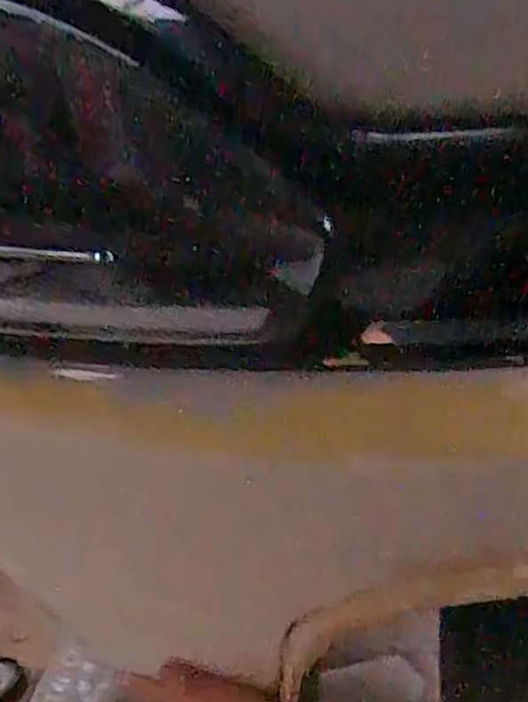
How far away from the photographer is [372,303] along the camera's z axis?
0.263m

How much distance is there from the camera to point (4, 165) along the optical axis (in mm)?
266

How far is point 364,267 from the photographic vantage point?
25.4 cm

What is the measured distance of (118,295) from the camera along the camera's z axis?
280 millimetres

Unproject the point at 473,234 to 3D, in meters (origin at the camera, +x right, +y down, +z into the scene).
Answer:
(0.079, -0.042, 0.236)

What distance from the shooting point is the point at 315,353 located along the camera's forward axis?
0.279m

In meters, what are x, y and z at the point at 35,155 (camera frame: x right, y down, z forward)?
(-0.085, -0.071, 0.260)

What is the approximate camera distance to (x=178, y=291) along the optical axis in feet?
0.905

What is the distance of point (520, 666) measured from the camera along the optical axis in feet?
1.271

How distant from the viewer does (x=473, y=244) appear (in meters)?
0.239

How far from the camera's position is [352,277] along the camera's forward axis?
258mm
